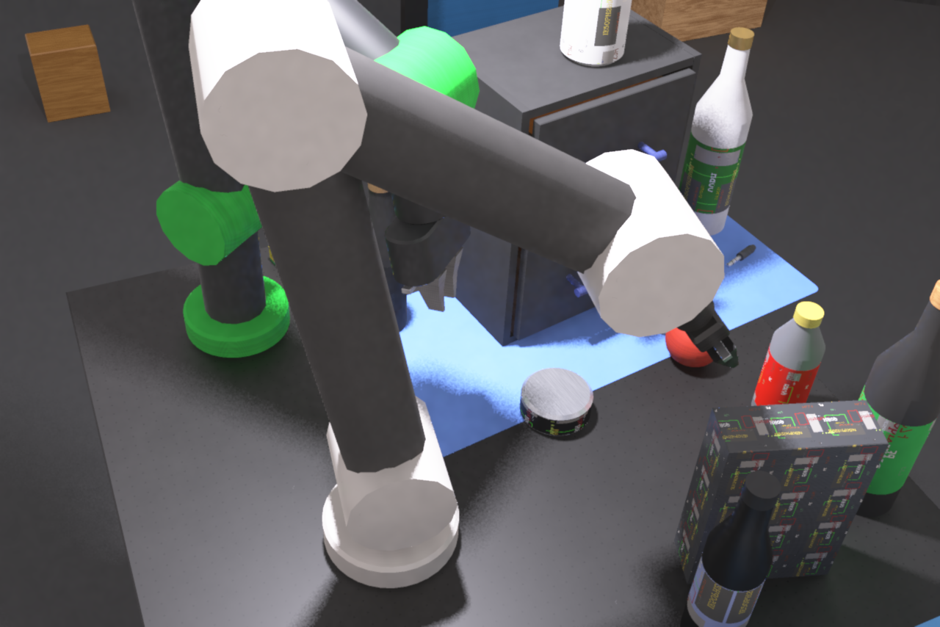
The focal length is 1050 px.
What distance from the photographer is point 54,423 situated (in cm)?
235.4

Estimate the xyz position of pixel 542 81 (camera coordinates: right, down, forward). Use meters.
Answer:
(0.079, -0.254, 1.156)

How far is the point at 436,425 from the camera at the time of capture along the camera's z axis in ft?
4.051

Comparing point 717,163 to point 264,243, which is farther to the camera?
point 264,243

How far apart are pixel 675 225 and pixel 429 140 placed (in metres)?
0.210

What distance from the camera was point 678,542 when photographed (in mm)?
1110

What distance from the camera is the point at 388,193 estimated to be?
3.982 ft

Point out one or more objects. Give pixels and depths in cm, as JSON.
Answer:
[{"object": "plug", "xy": [742, 255], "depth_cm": 147.8}, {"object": "bottle", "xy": [734, 559], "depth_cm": 93.1}]

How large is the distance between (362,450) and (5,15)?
340.4 centimetres

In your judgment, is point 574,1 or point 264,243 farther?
point 264,243

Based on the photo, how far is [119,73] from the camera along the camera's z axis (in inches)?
137.23

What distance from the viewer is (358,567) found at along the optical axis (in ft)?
3.453

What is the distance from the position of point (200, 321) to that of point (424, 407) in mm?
373

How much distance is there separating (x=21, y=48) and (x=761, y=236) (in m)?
2.516

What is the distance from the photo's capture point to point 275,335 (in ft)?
4.300

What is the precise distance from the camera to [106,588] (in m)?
2.051

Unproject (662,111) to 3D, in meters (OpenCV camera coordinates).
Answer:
(0.223, -0.234, 1.220)

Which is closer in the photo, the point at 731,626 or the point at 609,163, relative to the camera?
the point at 609,163
